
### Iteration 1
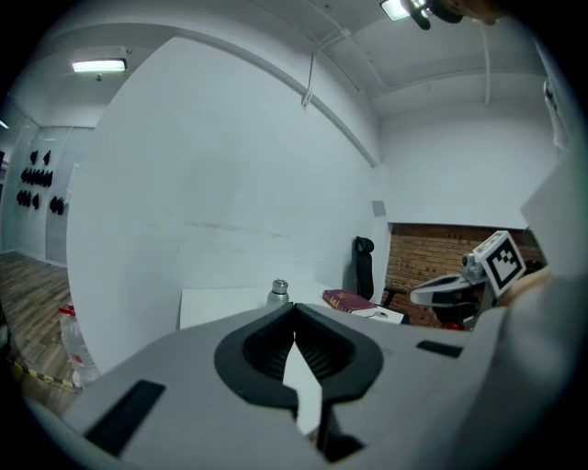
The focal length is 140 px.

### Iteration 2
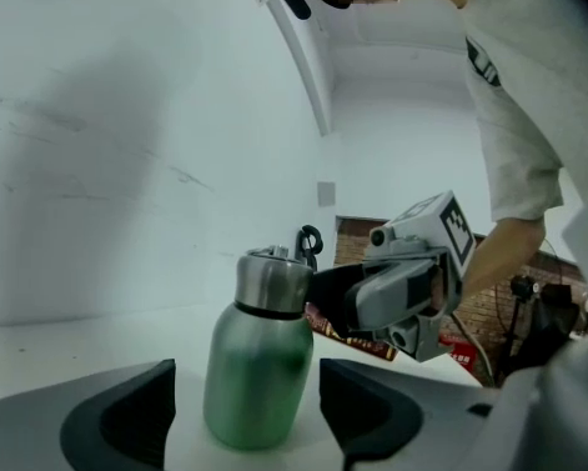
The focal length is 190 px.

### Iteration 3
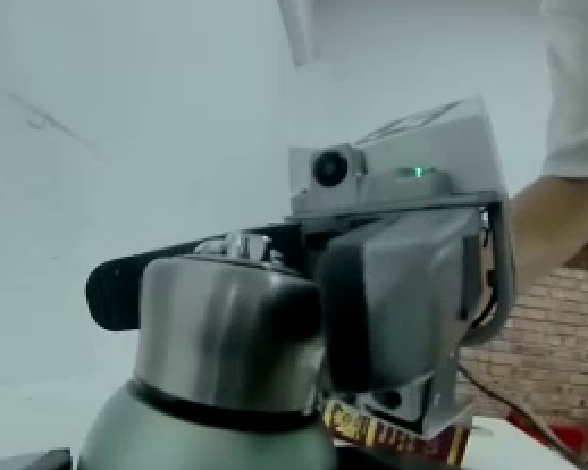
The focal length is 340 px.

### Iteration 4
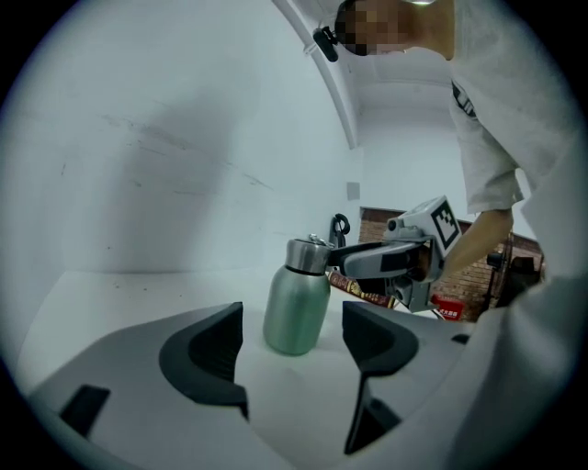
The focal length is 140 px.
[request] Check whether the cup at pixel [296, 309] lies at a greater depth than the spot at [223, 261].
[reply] Nope.
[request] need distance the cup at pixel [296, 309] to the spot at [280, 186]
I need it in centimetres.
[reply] Approximately 48.6 cm.
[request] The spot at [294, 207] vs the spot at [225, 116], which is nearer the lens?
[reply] The spot at [225, 116].
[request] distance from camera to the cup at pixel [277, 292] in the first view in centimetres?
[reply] Approximately 43.8 cm.
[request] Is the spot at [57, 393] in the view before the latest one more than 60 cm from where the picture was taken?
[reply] Nope.
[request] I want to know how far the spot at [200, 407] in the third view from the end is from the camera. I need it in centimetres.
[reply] Approximately 10.6 cm.
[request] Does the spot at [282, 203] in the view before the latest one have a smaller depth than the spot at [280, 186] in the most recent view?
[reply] Nope.
